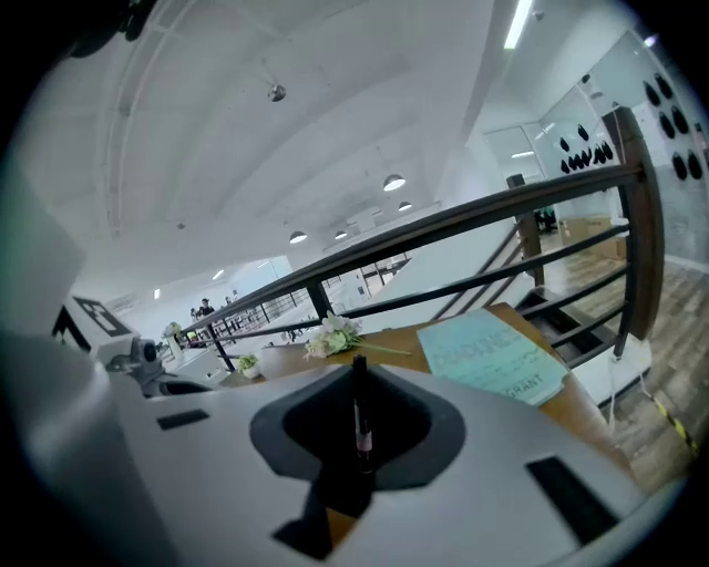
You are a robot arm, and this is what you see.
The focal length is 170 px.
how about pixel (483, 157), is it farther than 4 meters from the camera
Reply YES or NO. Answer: NO
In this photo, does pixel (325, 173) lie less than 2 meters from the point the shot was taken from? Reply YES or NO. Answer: NO
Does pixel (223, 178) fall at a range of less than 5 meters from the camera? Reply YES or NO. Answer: YES
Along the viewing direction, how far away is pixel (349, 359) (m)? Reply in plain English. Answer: It's roughly 0.42 meters from the lens.
